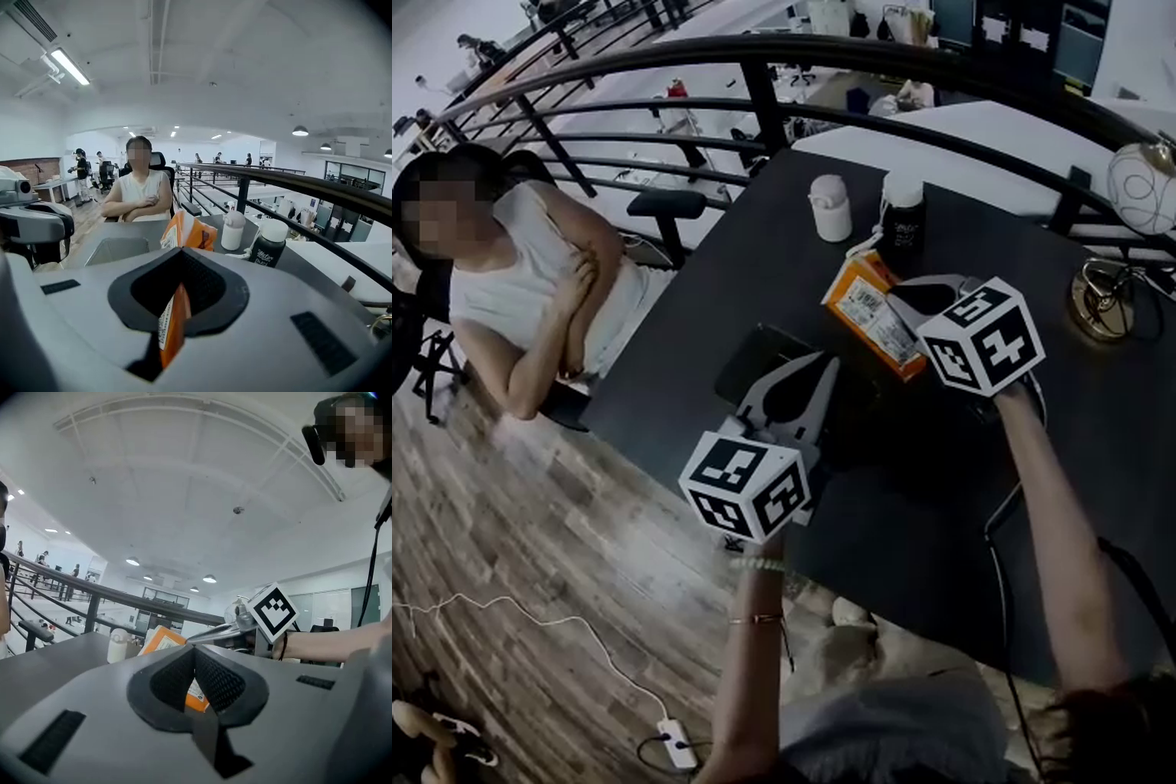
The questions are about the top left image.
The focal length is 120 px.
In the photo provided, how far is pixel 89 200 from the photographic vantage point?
2.614 m

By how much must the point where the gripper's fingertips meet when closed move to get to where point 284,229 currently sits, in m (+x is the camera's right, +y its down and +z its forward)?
(0.233, 0.029, 0.137)

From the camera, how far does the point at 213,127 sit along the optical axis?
317.1 centimetres

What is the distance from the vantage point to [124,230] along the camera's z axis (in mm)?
457

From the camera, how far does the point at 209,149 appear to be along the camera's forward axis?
4.648m

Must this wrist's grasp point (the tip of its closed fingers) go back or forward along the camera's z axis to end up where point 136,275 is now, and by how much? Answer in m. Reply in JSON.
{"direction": "back", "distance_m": 0.054}

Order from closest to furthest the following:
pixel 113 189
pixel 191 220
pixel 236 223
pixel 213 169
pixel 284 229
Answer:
pixel 191 220 → pixel 284 229 → pixel 236 223 → pixel 113 189 → pixel 213 169

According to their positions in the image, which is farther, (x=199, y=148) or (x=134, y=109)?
(x=199, y=148)

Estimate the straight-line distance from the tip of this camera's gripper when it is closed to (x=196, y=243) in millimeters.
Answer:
28

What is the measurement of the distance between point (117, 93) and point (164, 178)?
3450 mm

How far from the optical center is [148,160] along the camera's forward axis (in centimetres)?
77.2

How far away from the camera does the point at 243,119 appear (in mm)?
3269

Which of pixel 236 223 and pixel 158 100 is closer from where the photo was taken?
pixel 236 223

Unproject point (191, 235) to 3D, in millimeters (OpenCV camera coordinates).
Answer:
(-5, 44, 125)

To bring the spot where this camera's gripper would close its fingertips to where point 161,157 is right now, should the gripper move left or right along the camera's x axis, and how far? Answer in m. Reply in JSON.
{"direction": "left", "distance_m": 0.294}

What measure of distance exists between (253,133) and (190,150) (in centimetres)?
246.1

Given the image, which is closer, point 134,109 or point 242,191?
point 242,191

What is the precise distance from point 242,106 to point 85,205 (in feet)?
18.230

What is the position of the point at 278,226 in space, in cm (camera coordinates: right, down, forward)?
(20.3, 7.6, 25.4)

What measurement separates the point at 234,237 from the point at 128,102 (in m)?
3.819

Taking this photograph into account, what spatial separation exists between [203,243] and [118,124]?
377.5cm

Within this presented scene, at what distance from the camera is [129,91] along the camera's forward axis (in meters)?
2.161

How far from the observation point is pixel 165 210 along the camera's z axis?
0.805 metres

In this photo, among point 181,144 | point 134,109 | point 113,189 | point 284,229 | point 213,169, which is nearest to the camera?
point 284,229

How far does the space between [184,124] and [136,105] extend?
1.437m

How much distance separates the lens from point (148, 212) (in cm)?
72.6

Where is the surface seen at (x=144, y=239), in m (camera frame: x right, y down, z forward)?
(-0.135, 0.118, 0.283)
